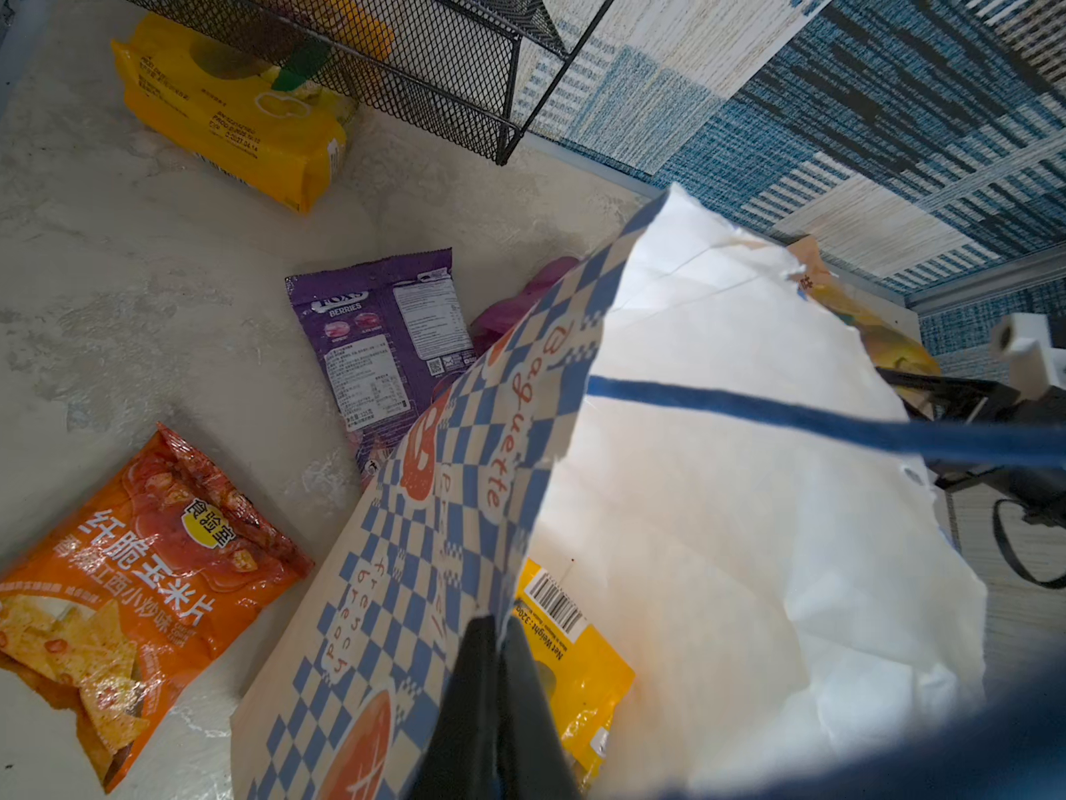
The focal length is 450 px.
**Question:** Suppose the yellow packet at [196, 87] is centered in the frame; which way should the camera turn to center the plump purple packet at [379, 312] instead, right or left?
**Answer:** Right.

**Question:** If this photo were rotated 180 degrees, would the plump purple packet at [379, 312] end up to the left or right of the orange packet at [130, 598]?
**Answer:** Left.

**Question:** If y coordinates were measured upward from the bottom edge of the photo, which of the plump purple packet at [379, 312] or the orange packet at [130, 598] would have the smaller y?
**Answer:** The orange packet.

